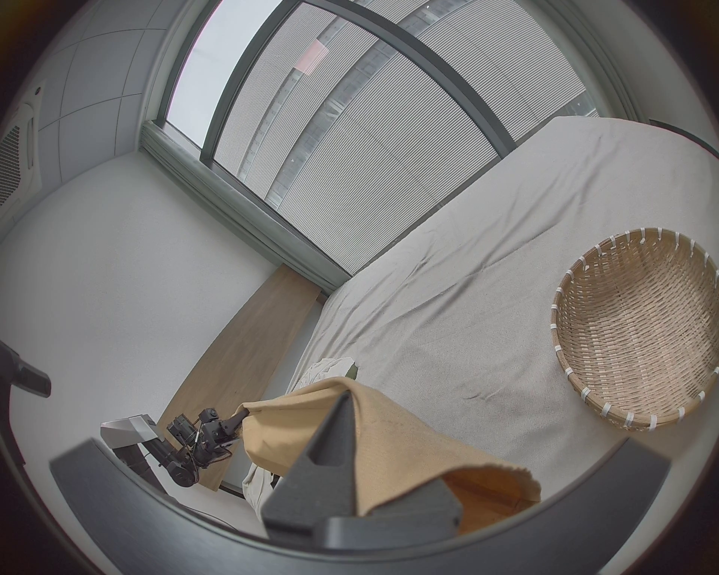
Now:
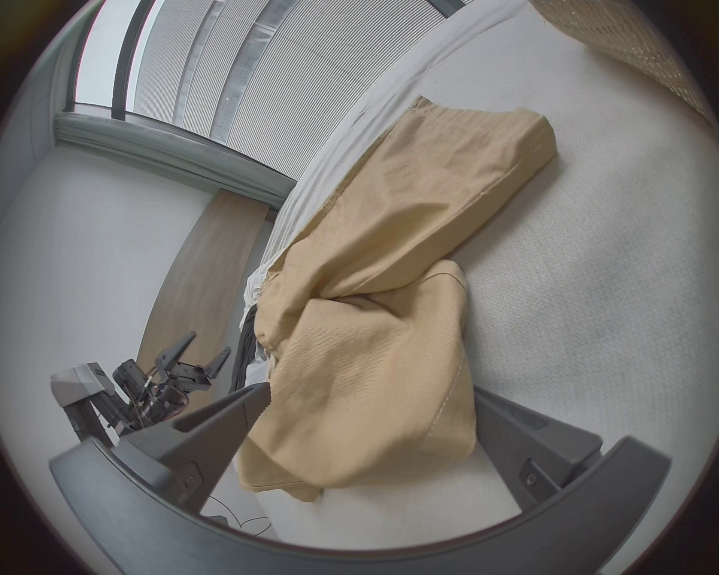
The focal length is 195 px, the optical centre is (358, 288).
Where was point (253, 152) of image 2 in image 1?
[318, 242]
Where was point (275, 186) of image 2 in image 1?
[330, 276]
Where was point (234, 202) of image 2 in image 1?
[292, 279]
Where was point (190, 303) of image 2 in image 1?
[238, 361]
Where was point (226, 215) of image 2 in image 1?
[284, 289]
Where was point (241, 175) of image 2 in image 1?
[304, 259]
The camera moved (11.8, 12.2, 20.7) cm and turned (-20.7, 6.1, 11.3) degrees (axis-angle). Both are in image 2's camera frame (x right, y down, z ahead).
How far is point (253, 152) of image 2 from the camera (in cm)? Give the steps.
Match in image 1: (318, 242)
Lens distortion: too large to triangulate
Depth ≈ 102.2 cm
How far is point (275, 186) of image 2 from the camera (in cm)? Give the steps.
Match in image 1: (330, 276)
Lens distortion: too large to triangulate
Depth ≈ 114.2 cm
